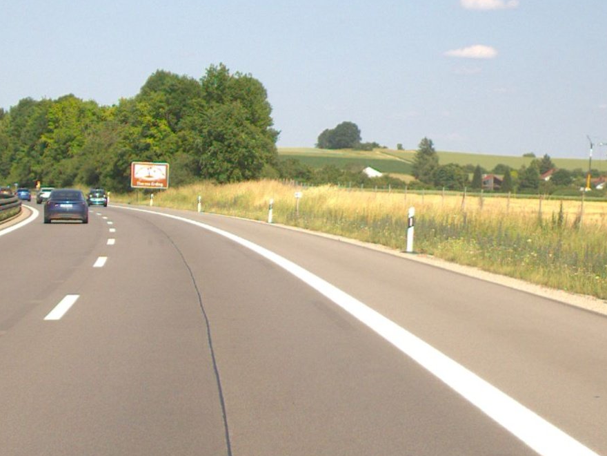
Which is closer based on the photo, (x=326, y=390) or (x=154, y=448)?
(x=154, y=448)

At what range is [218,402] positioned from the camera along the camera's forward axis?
1623 cm

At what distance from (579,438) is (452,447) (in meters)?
0.91

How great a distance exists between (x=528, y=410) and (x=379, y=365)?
3.74m

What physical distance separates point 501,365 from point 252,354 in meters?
2.30

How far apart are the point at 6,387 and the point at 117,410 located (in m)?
2.11

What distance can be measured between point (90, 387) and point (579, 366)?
14.2 ft

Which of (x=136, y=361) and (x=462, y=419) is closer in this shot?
(x=462, y=419)

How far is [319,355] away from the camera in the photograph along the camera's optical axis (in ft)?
67.1

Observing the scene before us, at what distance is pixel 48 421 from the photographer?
584 inches

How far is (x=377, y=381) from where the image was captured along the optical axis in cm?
1787

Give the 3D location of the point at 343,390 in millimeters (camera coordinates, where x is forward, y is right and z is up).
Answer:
(17157, 287, -1164)

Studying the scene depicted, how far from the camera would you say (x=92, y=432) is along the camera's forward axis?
46.7 ft

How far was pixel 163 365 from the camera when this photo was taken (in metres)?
19.1

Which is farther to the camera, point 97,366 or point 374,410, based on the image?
point 97,366

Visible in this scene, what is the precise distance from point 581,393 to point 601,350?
4298 mm

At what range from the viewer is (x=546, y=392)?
1700cm

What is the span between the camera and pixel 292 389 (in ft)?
56.3

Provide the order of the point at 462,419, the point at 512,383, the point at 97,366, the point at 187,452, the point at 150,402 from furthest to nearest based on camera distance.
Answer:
the point at 97,366, the point at 512,383, the point at 150,402, the point at 462,419, the point at 187,452

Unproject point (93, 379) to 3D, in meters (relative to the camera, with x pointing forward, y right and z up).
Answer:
(17.99, -1.60, -1.14)

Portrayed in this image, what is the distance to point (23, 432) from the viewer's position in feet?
46.7

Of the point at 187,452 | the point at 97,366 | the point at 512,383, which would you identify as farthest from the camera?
the point at 97,366

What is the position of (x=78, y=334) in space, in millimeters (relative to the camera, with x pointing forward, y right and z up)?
(23187, -2209, -1042)
